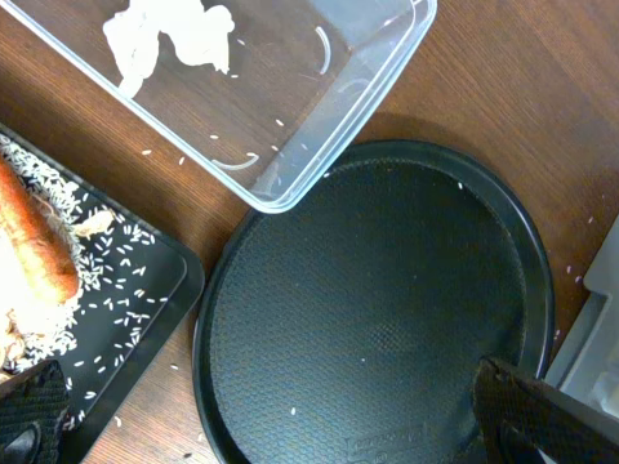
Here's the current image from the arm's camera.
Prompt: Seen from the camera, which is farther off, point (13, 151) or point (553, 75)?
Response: point (553, 75)

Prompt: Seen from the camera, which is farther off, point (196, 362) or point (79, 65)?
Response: point (196, 362)

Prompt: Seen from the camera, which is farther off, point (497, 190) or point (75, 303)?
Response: point (497, 190)

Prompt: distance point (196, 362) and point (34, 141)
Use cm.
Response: 20.4

